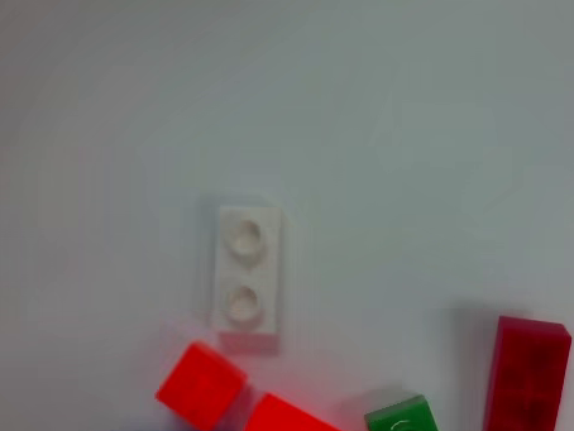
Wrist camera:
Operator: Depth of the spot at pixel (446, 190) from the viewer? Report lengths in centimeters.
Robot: Its depth is about 19.2 centimeters.
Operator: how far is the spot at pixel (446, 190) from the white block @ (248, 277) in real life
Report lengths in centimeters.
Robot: It comes to 5.4 centimeters.
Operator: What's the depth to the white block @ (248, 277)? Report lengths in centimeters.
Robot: That's 18.7 centimeters.
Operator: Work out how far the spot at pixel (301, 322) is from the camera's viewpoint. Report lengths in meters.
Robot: 0.193 meters from the camera.
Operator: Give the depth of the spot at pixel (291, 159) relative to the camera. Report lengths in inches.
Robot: That's 7.7 inches.
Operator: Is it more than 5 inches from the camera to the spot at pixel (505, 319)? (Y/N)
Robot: Y
